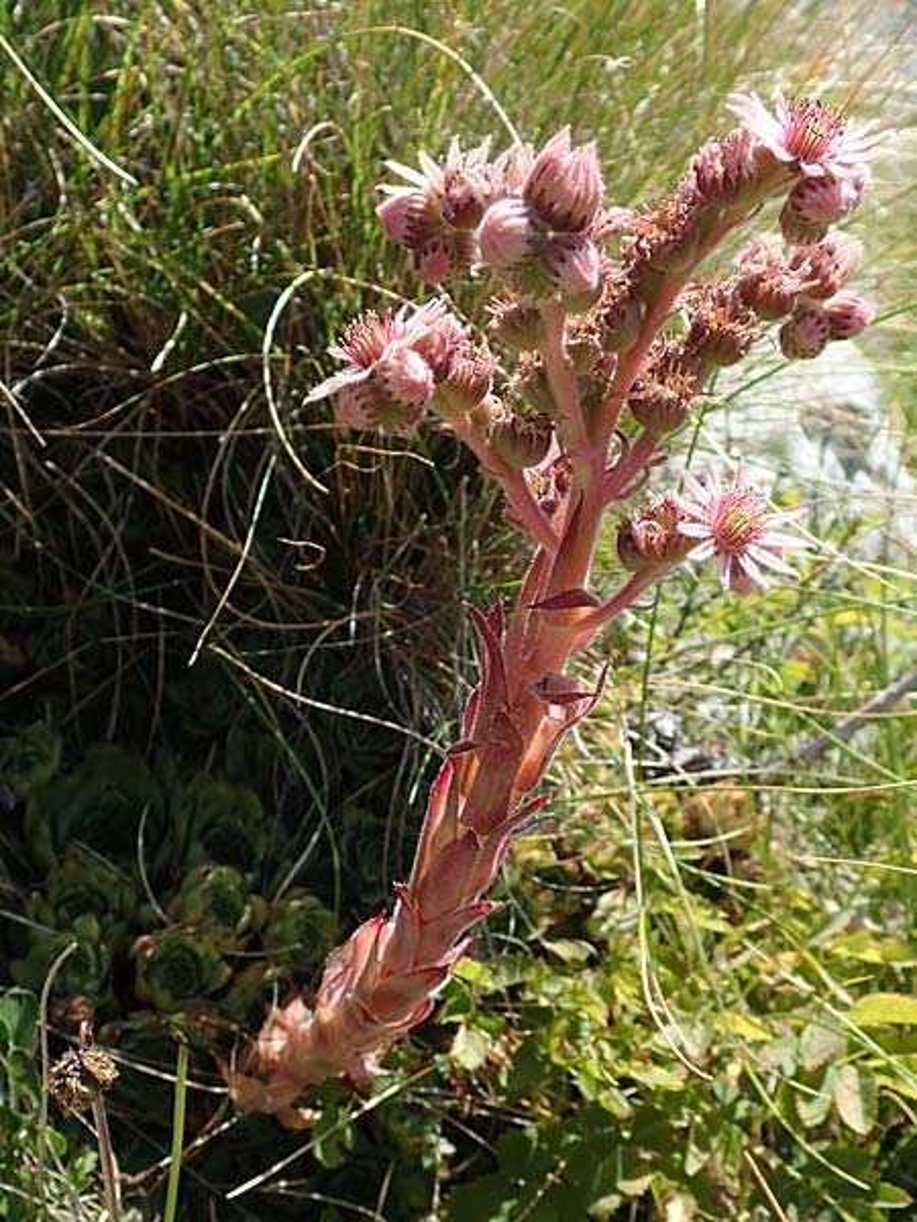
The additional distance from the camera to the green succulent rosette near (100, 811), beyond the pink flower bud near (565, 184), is 18.5 centimeters.
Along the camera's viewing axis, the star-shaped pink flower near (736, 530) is 37.4 centimeters out.
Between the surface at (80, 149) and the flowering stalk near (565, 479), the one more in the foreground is the flowering stalk near (565, 479).
